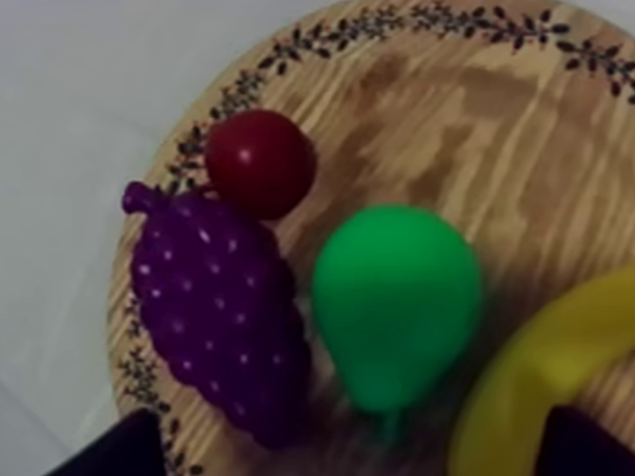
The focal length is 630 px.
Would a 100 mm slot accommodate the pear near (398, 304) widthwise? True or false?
true
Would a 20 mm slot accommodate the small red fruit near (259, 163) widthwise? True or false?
false
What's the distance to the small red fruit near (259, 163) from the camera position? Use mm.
The small red fruit near (259, 163) sits about 272 mm away.
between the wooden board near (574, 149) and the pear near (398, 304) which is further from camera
The wooden board is the farther one.
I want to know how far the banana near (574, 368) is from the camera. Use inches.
The depth is 9.2 in.
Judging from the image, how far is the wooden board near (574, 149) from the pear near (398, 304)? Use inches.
It's about 4.6 in.
